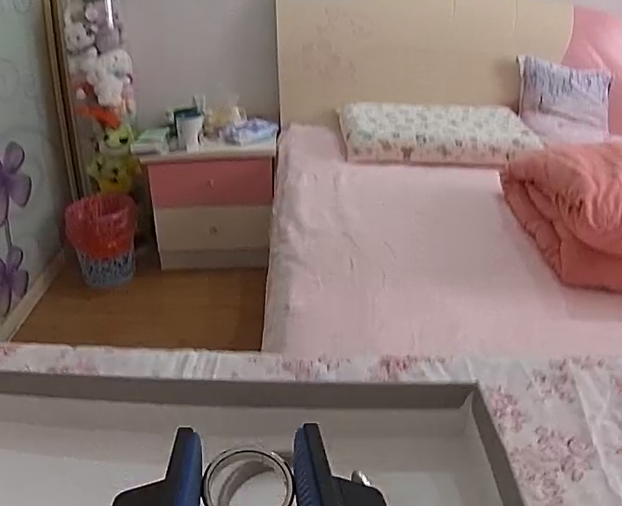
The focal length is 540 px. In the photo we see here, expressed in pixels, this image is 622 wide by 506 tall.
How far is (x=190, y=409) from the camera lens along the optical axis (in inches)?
9.59

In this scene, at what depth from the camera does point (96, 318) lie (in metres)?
1.672

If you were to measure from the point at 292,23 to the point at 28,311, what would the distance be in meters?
1.400

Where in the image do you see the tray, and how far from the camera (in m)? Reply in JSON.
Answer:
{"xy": [162, 392], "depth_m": 0.243}

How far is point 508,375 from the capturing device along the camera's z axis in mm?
298

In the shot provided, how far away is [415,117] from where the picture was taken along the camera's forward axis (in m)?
1.785

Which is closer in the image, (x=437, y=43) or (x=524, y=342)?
(x=524, y=342)

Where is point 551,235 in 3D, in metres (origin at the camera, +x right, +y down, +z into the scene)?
(0.537, -0.048, 1.129)

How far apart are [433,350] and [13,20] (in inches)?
67.82

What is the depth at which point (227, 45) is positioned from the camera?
77.52 inches

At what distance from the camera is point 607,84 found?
6.160ft

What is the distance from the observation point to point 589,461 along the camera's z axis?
0.766ft

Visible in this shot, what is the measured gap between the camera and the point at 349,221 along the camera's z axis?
4.152 feet

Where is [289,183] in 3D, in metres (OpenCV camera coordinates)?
(-0.059, -0.196, 1.521)

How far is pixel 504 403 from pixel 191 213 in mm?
1693

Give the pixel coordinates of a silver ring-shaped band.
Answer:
(248, 490)

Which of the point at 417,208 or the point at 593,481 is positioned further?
the point at 417,208

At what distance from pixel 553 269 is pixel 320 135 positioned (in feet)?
3.485

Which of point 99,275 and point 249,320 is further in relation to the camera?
point 99,275
